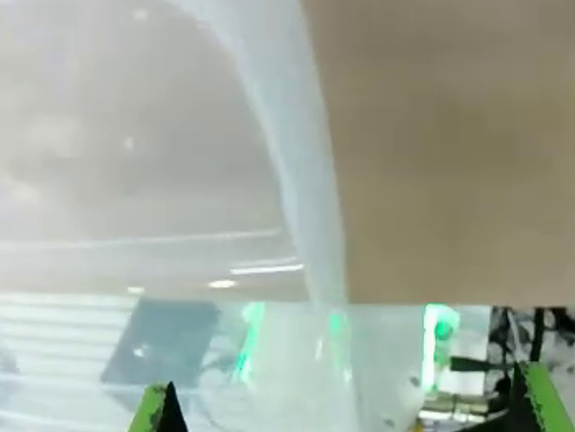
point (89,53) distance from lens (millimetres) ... 236
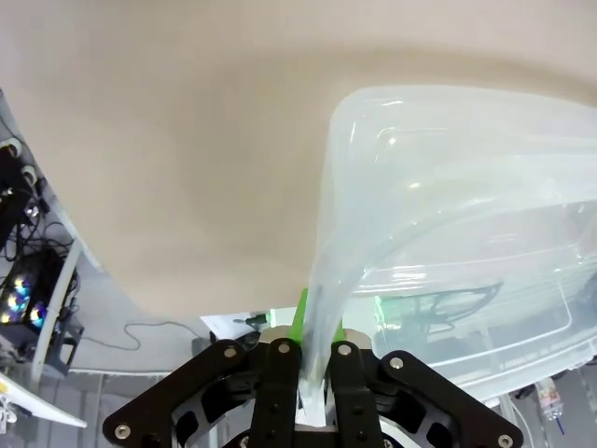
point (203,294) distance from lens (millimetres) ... 263
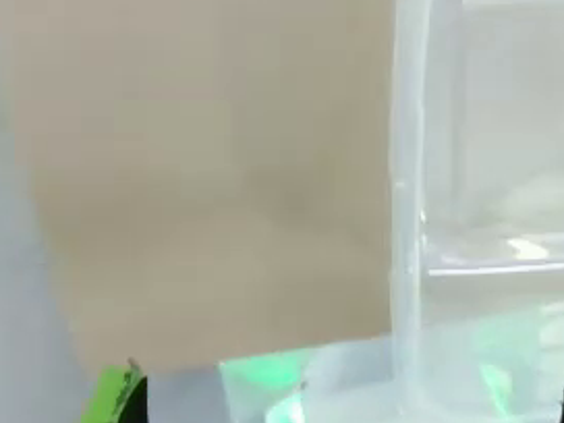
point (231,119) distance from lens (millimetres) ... 320
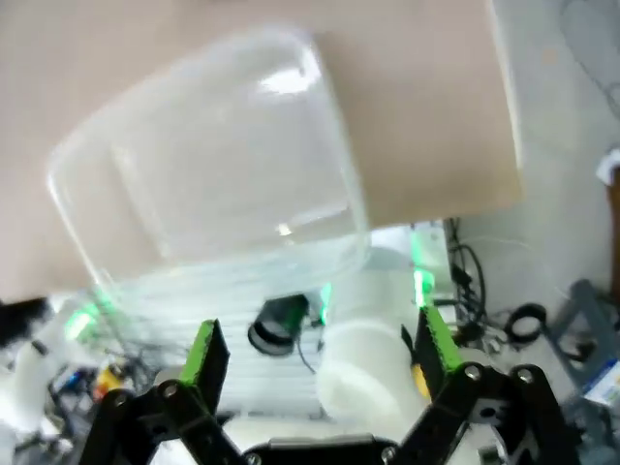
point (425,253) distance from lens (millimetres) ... 514
